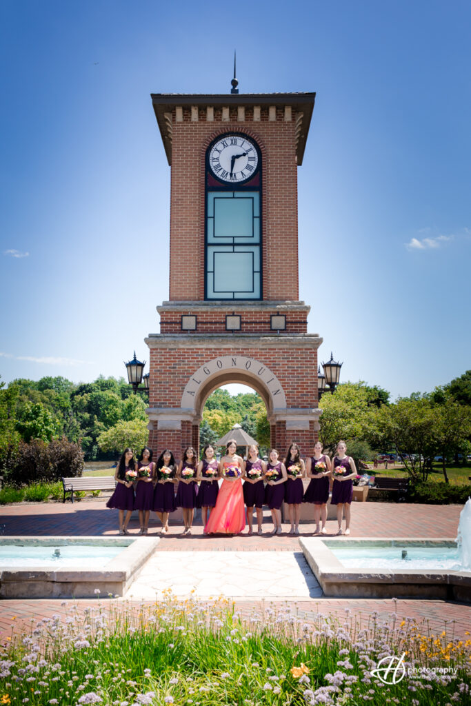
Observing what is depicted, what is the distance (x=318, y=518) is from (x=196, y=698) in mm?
7364

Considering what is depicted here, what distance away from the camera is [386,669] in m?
3.77

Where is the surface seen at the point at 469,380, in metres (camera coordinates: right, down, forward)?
(29.49, 3.43, 65.94)

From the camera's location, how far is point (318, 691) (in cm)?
338

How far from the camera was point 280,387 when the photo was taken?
43.6 ft

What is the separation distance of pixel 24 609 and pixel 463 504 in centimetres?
1473

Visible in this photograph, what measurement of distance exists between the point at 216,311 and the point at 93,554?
7.19 m

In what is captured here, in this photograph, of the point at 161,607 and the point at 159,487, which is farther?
the point at 159,487

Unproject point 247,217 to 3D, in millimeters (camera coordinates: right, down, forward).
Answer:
(329, -3805, 14719)

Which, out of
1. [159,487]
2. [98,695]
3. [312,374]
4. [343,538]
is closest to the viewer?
[98,695]

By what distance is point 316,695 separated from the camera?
346cm

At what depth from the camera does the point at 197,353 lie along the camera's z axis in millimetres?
13461

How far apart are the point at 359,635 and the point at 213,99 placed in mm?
14037

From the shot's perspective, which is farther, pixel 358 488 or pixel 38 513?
pixel 358 488

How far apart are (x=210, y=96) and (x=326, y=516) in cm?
1149

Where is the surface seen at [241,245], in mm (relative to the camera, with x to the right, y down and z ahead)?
(173, -2987, 14602)

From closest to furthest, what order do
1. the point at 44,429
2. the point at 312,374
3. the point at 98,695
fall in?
the point at 98,695 < the point at 312,374 < the point at 44,429

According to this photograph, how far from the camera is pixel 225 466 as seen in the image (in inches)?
423

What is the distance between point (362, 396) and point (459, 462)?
3022 centimetres

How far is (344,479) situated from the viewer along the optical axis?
1054 cm

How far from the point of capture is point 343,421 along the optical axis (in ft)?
92.9

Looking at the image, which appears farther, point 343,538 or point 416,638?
point 343,538

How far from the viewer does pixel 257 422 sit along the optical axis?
4816 cm
